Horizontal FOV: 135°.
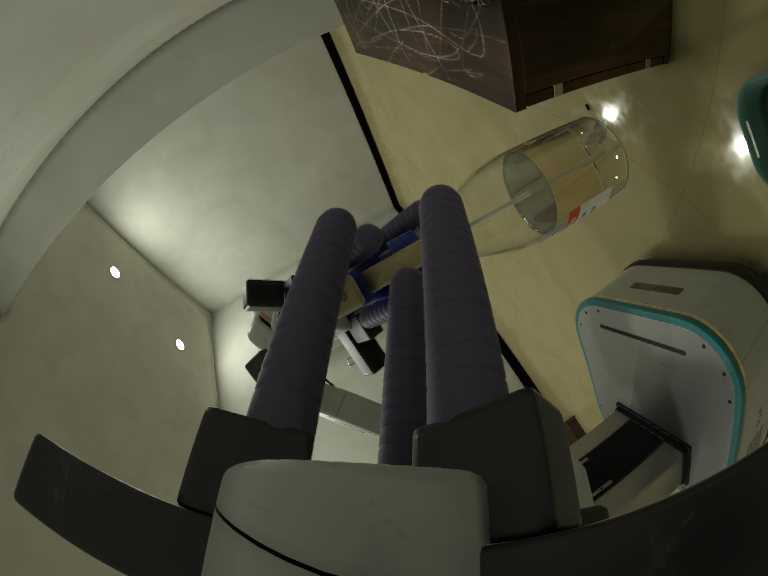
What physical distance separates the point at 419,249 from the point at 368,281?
0.110 feet

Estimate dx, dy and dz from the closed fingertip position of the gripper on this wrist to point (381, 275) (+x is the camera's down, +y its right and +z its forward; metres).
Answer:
(0.018, -0.006, 0.041)

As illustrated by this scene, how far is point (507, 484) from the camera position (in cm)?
3.8

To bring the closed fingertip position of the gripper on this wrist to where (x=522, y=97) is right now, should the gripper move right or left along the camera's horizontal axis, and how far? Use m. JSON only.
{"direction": "right", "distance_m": 0.153}

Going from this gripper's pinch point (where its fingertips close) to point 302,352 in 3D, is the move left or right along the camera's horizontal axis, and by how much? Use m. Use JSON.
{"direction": "left", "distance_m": 0.025}

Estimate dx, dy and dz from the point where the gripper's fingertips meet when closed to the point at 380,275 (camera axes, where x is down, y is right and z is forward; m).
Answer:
(0.018, -0.007, 0.041)

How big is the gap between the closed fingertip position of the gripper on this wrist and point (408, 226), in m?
0.087

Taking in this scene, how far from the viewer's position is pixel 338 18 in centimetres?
94.8

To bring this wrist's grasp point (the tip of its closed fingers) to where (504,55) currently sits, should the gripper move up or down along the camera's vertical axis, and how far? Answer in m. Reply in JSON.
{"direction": "up", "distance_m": 0.223}

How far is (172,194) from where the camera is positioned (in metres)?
2.570

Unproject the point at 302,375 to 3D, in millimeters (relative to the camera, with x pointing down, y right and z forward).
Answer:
(20, -19, 72)

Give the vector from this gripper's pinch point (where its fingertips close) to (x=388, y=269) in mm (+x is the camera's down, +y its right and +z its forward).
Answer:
(14, -3, 40)

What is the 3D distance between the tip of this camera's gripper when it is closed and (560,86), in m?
0.353

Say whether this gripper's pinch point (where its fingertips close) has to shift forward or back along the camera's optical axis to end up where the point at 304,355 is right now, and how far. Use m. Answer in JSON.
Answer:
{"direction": "back", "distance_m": 0.063}

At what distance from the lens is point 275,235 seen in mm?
3413

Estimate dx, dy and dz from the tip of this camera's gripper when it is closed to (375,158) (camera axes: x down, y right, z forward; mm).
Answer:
(-1324, -94, 3079)

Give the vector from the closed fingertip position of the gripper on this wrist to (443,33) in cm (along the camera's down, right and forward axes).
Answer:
(-31.2, 7.4, 19.6)

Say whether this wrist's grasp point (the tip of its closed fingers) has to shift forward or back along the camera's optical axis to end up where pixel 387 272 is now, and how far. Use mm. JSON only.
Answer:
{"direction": "forward", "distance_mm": 40}
